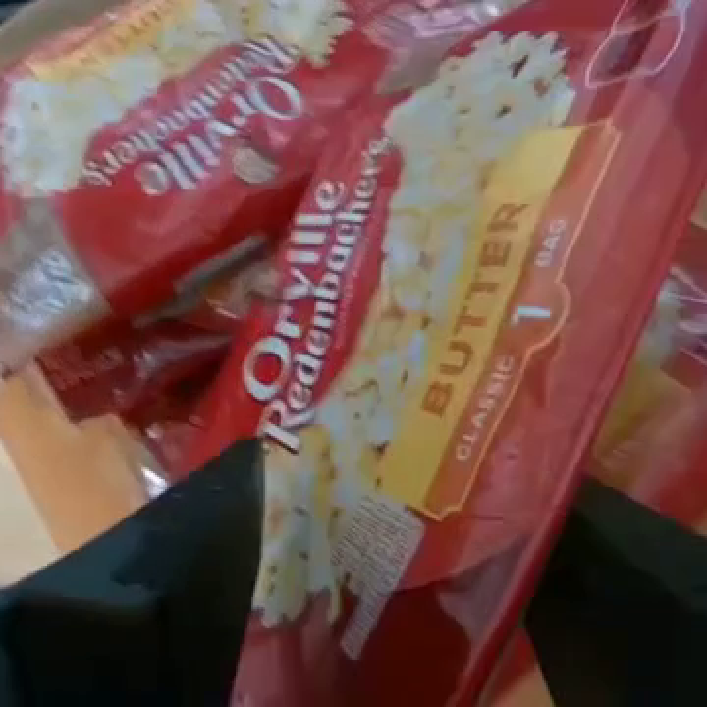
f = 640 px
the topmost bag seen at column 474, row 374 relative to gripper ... right 0.4 inches; up 1.0 inches; back 0.8 inches
